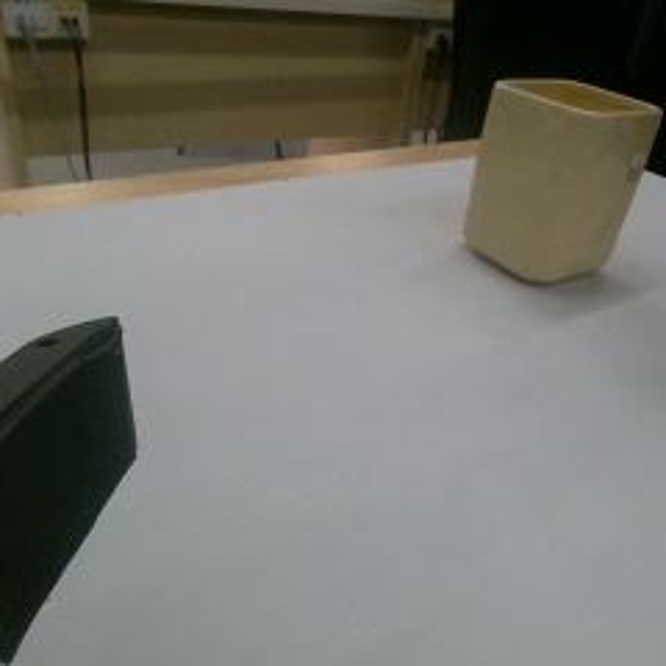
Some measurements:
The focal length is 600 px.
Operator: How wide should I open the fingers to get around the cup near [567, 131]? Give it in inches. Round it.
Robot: approximately 4 in
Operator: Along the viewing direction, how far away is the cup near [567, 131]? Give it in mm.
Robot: approximately 334 mm
